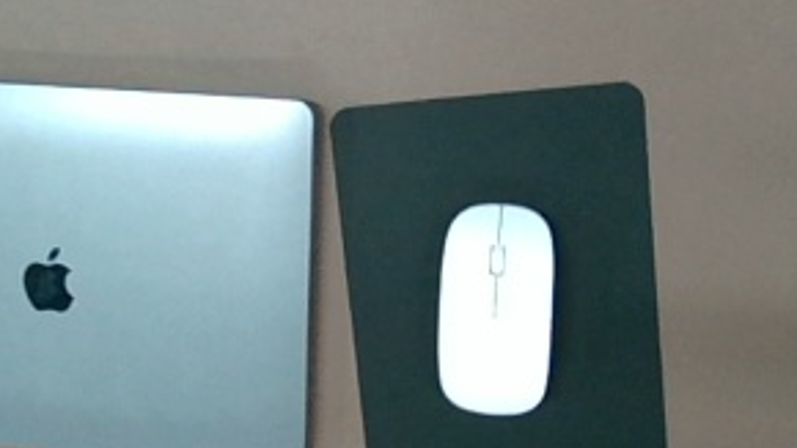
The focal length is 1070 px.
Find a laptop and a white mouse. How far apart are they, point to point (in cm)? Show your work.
Laptop: at (56, 267), depth ≈ 59.7 cm
White mouse: at (496, 303), depth ≈ 54.9 cm
Difference in the image plane ≈ 24.4 cm
Depth difference = 59.7 - 54.9 = 4.8 cm
Straight-line distance = sqrt(difference in the image plane^2 + depth difference^2) = sqrt(24.4^2 + 4.8^2) = 24.9 cm
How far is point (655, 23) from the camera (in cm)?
53.7
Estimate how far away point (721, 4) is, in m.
0.531
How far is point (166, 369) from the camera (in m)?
0.596
